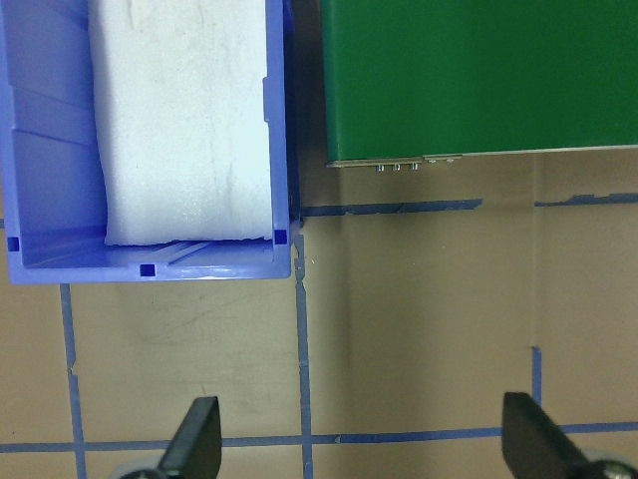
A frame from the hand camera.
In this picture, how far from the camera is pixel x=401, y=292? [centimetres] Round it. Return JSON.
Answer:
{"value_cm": 47}
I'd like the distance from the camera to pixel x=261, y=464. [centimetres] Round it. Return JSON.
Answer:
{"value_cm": 49}
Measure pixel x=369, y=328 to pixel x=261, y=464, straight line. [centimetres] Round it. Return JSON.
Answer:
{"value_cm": 19}
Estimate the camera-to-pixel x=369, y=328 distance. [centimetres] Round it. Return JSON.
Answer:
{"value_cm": 47}
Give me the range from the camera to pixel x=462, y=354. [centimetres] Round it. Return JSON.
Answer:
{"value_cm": 48}
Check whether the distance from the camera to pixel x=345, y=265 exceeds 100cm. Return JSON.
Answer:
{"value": false}
